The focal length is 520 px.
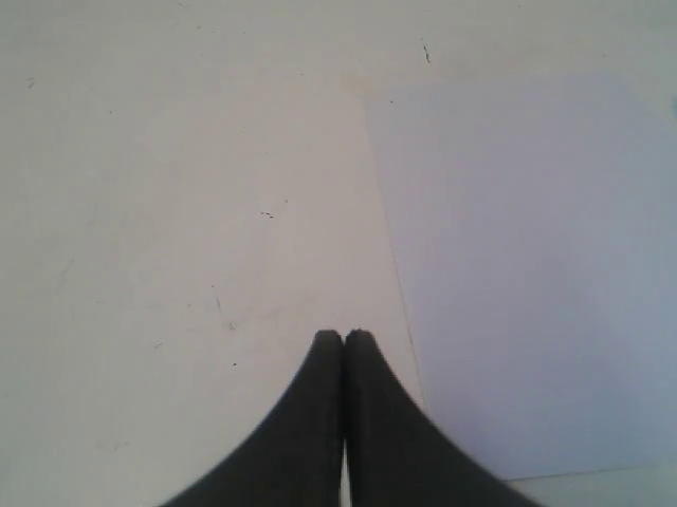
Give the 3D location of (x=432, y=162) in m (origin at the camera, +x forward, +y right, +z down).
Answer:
(0.342, 0.063, -0.045)

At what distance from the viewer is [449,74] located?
0.417 meters

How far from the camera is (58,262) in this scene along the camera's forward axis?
28.4cm

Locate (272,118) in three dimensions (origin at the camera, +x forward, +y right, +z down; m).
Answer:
(0.377, -0.046, -0.080)

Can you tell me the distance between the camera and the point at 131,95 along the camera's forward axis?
0.397m

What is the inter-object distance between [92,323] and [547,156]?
28.9 cm

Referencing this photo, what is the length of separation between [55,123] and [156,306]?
192mm

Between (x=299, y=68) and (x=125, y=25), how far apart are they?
0.175m

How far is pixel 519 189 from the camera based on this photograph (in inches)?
12.74

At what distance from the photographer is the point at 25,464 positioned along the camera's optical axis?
0.210m

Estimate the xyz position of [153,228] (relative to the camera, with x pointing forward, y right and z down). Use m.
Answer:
(0.301, -0.105, -0.001)

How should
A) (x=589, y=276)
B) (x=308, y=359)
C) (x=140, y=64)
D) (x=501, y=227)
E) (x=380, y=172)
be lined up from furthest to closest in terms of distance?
(x=140, y=64)
(x=380, y=172)
(x=501, y=227)
(x=589, y=276)
(x=308, y=359)

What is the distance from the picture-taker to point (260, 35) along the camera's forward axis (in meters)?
0.463

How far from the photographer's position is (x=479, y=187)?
325 mm

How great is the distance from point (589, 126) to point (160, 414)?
32.8 cm

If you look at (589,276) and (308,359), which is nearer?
(308,359)

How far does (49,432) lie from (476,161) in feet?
0.910

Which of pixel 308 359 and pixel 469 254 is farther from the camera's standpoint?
pixel 469 254

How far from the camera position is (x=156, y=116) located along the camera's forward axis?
37.8 centimetres

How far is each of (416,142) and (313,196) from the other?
88mm

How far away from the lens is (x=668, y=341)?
24.8 cm

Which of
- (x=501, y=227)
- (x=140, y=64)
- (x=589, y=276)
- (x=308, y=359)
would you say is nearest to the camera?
(x=308, y=359)

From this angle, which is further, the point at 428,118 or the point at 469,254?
the point at 428,118
